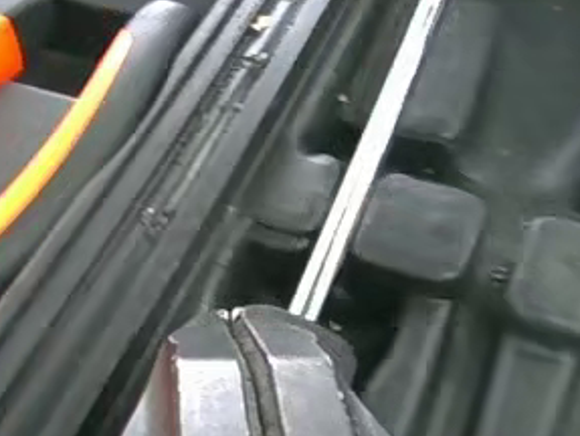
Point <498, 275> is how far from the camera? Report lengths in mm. 123 millimetres
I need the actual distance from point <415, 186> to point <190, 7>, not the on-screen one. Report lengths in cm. 6.3 centimetres
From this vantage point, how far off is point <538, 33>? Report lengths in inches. 7.0 inches
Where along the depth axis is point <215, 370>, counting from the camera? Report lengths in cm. 7.9 centimetres
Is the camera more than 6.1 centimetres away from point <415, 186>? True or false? True
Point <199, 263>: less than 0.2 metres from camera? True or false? True
